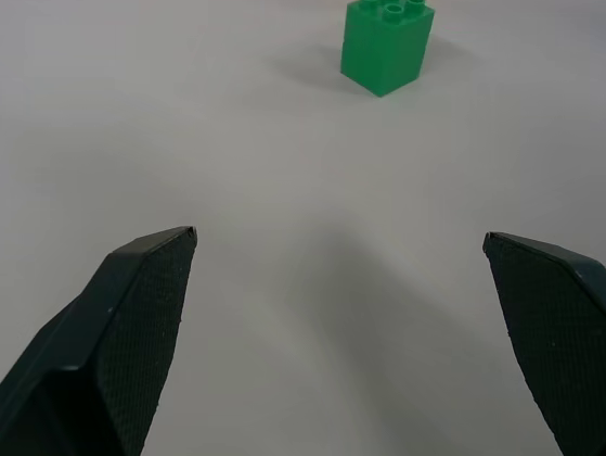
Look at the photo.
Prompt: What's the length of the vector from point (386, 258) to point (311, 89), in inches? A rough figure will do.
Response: 4 inches

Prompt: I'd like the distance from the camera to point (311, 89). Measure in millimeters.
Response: 216 millimeters

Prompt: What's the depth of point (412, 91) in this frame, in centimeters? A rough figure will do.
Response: 21 centimeters

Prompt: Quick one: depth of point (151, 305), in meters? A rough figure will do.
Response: 0.07 meters

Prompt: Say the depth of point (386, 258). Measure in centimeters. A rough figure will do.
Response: 15 centimeters

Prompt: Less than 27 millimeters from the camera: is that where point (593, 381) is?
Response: no

